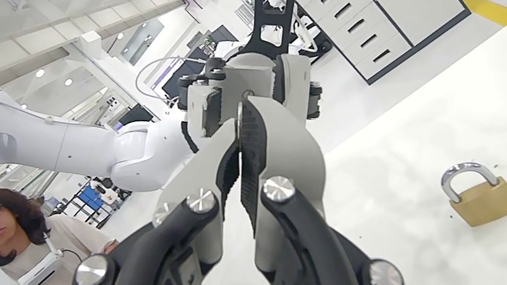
Need depth of the lock from the camera. Use metres.
Answer: roughly 0.233 m
Not the length, the width: how wide is the lock in metres?
Answer: roughly 0.041 m
